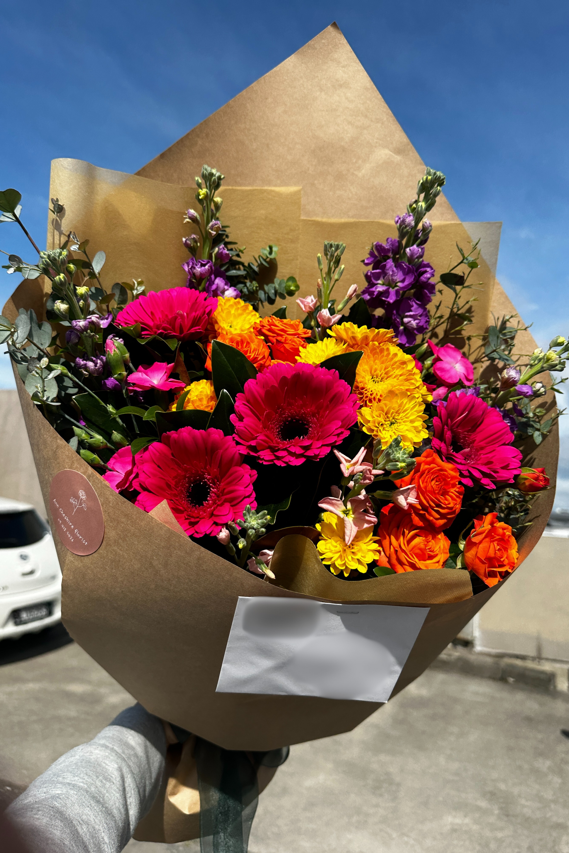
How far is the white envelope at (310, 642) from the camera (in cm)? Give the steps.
Edges: (226, 642), (409, 654)
Physical span ≈ 18.8 cm
Span in pixels = √((409 - 226)² + (654 - 642)²) = 183 px
Focal length ≈ 520 px
Distance from the camera = focal length · physical span / span in pixels = 520 · 18.8 / 183 = 53.4 cm
